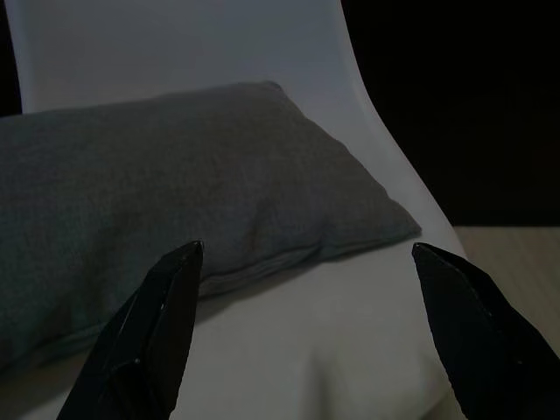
- Who's closer to the camera, the pillow located at <176, 193> or point <140, 86>?
- the pillow located at <176, 193>
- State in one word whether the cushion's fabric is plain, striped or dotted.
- Plain
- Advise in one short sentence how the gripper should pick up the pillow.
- Pinch the pillow gently by its near edge or corner and lift it slowly.
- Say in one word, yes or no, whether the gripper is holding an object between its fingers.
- No
- So which is further, point <220, 21> or point <219, 401>?
- point <220, 21>
- what is distance between point <254, 289> and the white seat located at <332, 332>
No need to be exact.
- 0.06 metres
- Can you tell how far the white seat located at <332, 332> is from the camera? No need to be exact.
- 0.24 metres
